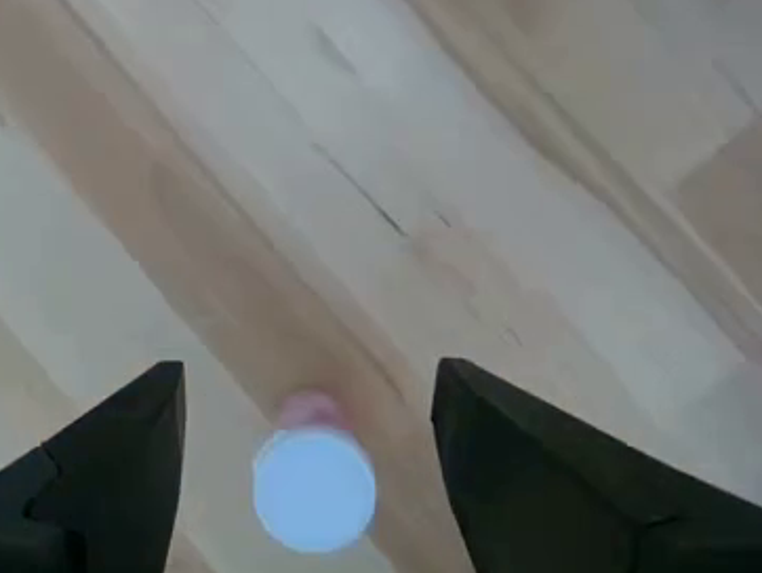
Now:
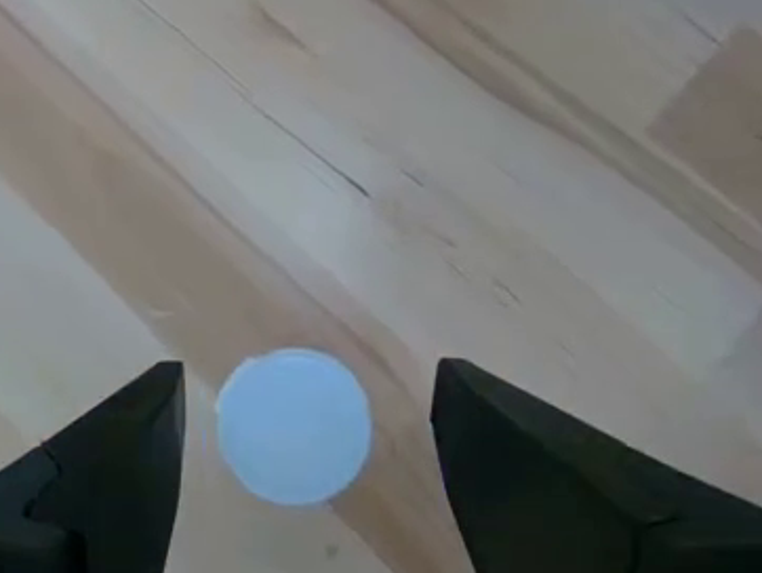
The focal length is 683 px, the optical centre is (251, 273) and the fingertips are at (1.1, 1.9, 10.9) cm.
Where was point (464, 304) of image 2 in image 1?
[473, 343]
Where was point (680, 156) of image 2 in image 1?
[692, 221]
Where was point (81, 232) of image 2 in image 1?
[135, 238]
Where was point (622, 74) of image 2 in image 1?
[655, 133]
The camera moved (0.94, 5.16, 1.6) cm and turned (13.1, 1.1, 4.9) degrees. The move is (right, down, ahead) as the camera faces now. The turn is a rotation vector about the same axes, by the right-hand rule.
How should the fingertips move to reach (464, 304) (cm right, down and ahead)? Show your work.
Same point in image 1: (473, 343)
Lens distortion: small
Corrected for the turn = (473, 343) rotated by (-13.1, -1.1, -4.9) degrees = (481, 486)
Shift in y = 486 - 304 = 182 px
Pixels from centre = 486 - 273 = 213 px
Depth = (focal length * move down - pixels from centre * move ahead) / shift = (683 * 5.16 - 213 * 1.6) / 182 = (3524.28 - 340.8) / 182 = 3183.48 / 182 = 17.5 cm
Right of the camera = (x - centre x) * depth / focal length = (464 - 251) * 17.5 / 683 = 5.5 cm
Down from the camera = (y - centre y) * depth / focal length = (304 - 273) * 17.5 / 683 = 0.8 cm
Offset = (right, down, depth) - fingertips = (5.5, 0.8, 17.5) - (1.1, 1.9, 10.9) = (4.4, -1.1, 6.6) cm
If I closed now, would that point be between the fingertips? no
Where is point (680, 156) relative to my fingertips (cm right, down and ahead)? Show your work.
Same point in image 1: (692, 221)
Lens distortion: small
Corrected for the turn = (692, 221) rotated by (-13.1, -1.1, -4.9) degrees = (675, 341)
Shift in y = 341 - 156 = 185 px
Pixels from centre = 341 - 273 = 68 px
Depth = (focal length * move down - pixels from centre * move ahead) / shift = (683 * 5.16 - 68 * 1.6) / 185 = (3524.28 - 108.8) / 185 = 3415.48 / 185 = 18.5 cm
Right of the camera: about 11.8 cm
Down from the camera: about -3.2 cm
Offset = (right, down, depth) - fingertips = (11.8, -3.2, 18.5) - (1.1, 1.9, 10.9) = (10.7, -5.1, 7.6) cm
If I closed now, would that point be between the fingertips? no
